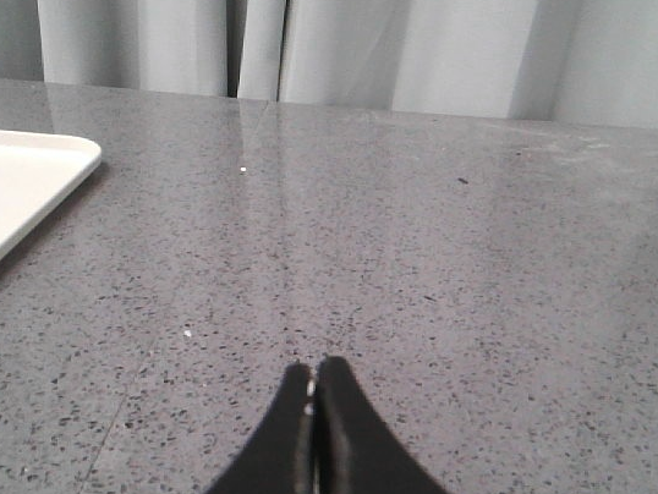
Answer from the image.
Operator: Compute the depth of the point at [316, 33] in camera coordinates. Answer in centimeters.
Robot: Depth: 58.4cm.
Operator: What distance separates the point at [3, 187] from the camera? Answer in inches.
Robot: Roughly 14.5in.
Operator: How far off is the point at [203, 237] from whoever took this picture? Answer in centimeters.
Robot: Close to 33.8cm.
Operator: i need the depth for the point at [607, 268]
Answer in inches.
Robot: 13.5in or so.
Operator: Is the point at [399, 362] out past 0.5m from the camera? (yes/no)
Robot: No
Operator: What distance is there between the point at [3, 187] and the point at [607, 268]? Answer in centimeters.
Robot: Around 36.1cm.
